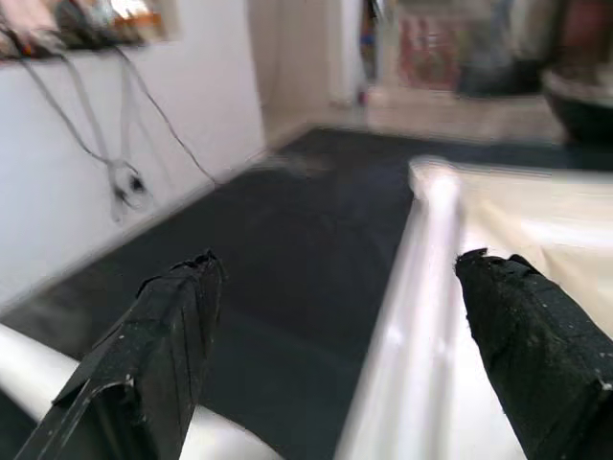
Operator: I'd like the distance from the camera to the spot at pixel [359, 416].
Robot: It's 0.257 metres away.
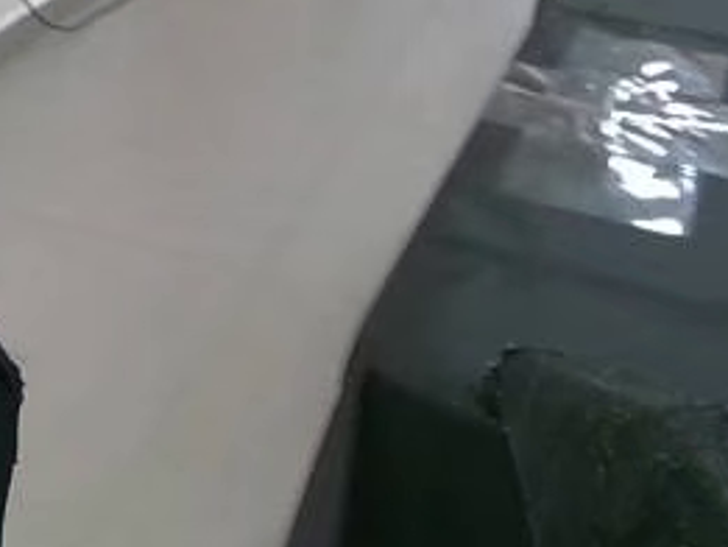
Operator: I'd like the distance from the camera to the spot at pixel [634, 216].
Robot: It's 0.323 metres away.
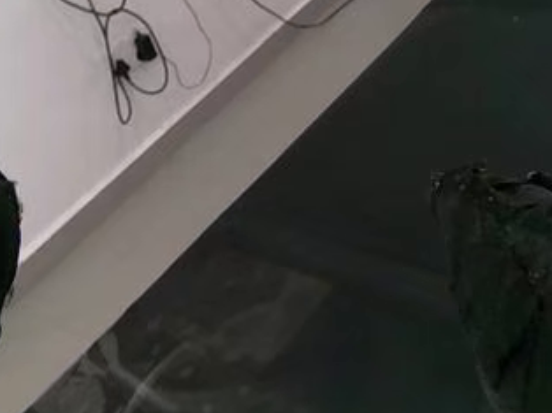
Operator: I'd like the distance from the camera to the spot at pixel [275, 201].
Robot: It's 0.300 metres away.
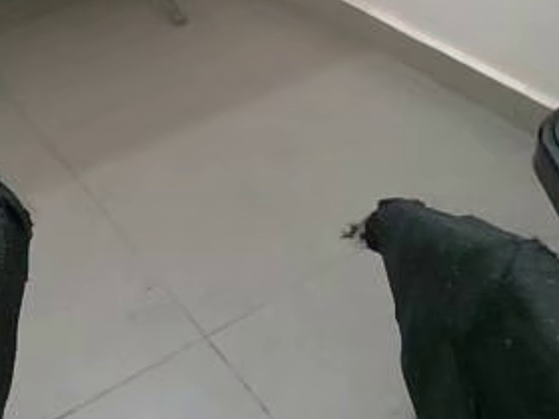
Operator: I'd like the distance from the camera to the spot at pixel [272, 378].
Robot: It's 1.089 metres away.
